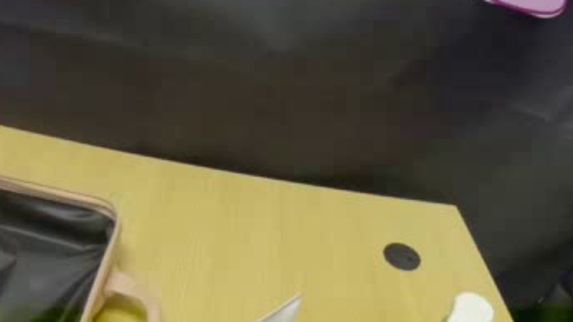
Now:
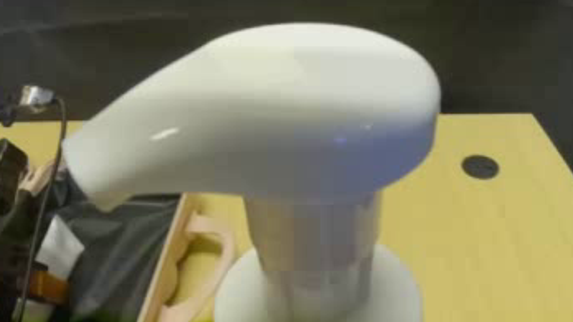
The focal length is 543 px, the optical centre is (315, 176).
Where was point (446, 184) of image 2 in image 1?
[367, 269]
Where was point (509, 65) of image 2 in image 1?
[447, 157]
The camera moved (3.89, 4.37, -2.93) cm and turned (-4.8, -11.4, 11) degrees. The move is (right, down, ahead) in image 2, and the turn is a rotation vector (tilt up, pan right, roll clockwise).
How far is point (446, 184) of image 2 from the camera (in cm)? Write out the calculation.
In image 1: (367, 269)
Lens distortion: too large to triangulate
Depth ~ 69.8 cm
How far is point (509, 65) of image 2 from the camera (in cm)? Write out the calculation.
In image 1: (447, 157)
Lens distortion: too large to triangulate
Depth ~ 79.8 cm
